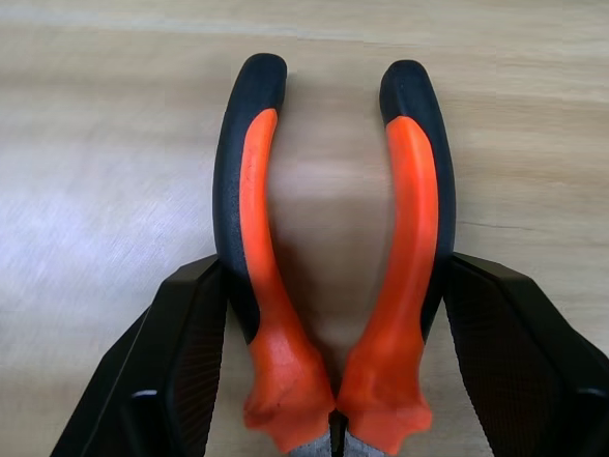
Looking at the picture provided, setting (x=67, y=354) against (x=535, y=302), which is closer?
(x=535, y=302)

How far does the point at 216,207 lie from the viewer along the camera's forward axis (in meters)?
0.092

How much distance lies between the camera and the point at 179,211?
0.107 m

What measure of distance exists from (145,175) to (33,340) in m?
0.050

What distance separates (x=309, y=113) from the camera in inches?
4.40

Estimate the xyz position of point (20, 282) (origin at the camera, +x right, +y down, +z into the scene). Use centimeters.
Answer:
(-7.2, 1.4, 10.0)

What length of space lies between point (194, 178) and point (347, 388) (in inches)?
2.54

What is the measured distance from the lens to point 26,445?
9.7cm

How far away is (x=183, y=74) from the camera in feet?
0.368

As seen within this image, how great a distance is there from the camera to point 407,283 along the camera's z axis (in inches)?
3.57

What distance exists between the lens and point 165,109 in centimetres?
11.0

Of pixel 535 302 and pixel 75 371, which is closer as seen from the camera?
pixel 535 302

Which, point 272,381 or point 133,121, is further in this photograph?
point 133,121

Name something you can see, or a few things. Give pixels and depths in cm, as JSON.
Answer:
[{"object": "orange-and-black pliers", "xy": [403, 249], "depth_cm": 9.4}]

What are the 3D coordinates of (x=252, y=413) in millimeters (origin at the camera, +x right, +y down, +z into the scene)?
(-11, 40, 88)

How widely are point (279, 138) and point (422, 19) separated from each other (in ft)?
0.181

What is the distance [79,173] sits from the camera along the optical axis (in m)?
0.106

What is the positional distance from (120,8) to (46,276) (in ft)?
0.253
